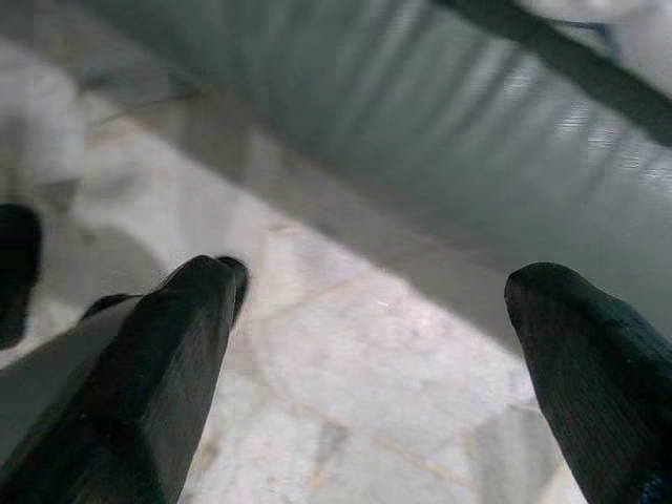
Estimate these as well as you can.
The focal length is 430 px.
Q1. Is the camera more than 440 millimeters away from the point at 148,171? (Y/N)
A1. Y.

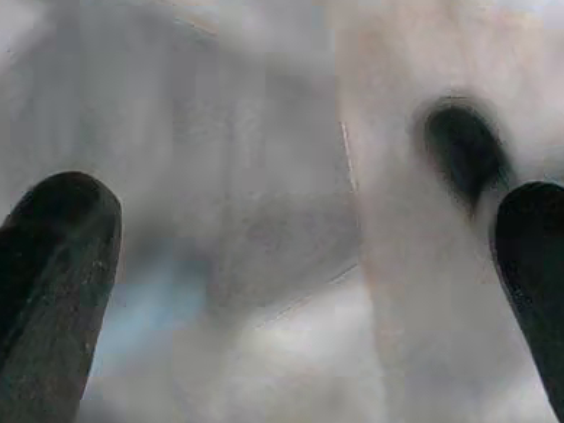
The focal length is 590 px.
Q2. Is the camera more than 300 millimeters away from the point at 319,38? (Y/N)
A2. Y.

